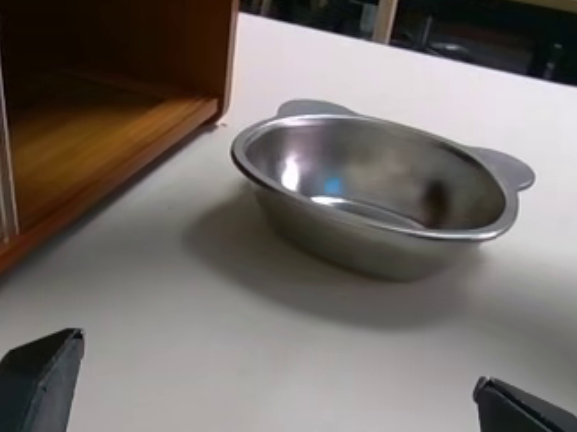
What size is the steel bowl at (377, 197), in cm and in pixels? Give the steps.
Real size ~ 13.4 cm
Endpoints: (233, 157), (502, 233)
Apparent size = sqrt((502 - 233)**2 + (233 - 157)**2) = 280 px
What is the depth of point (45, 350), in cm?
9.8
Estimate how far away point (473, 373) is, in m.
0.308
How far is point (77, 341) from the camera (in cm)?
10.9
